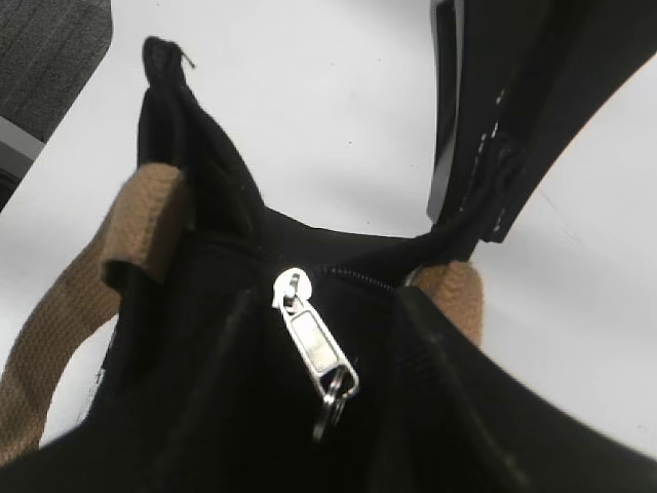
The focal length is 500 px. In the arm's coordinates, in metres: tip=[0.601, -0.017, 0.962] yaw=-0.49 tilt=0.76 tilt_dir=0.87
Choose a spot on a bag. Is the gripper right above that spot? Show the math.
Bag: pixel (281, 356)
Going straight down, the gripper lands at: (325, 333)
Gap right in the picture ≈ -0.010 m
Gap up in the picture ≈ -0.005 m
Picture right, in the arm's axes = (cos(yaw), sin(yaw)) = (cos(-0.49), sin(-0.49)) = (0.882, -0.471)
Picture up, in the arm's axes = (-sin(yaw), cos(yaw)) = (0.471, 0.882)
Move = gap right × picture right + gap up × picture up = -0.010 × (0.882, -0.471) + (-0.005) × (0.471, 0.882) = (-0.011, 0.000) m
Target = tip + move = (0.601, -0.017) + (-0.011, 0.000) = (0.590, -0.017) m
Length of the move = √((-0.011)² + 0.000²) = 0.011 m
Lined up (within 0.02 m)? 0.011 < 0.02, so yes
